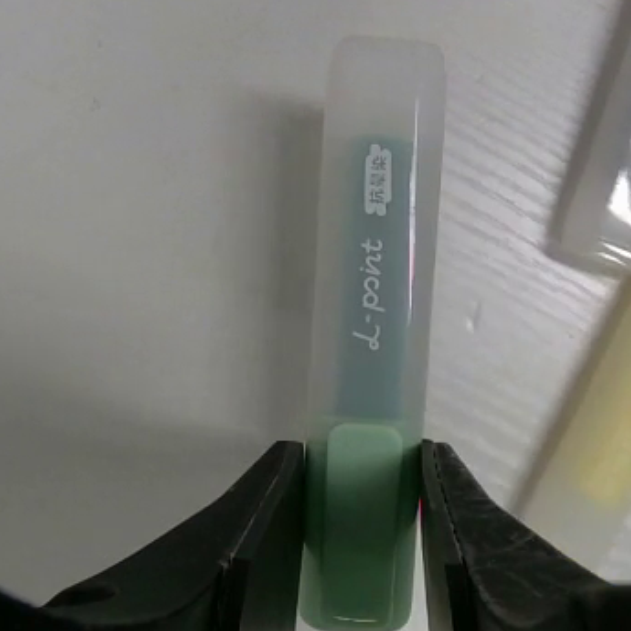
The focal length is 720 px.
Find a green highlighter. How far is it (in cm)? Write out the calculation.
Location: (388, 85)
Edge pixels: (314, 332), (429, 340)
Size in pixels = sqrt((429 - 314)^2 + (340 - 332)^2) = 115 px
True size ≈ 2.3 cm
Depth = focal length * true size / size in pixels = 720 * 2.3 / 115 = 14.4 cm
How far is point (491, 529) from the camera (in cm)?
9.4
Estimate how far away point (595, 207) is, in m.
0.175
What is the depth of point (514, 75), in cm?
17.6
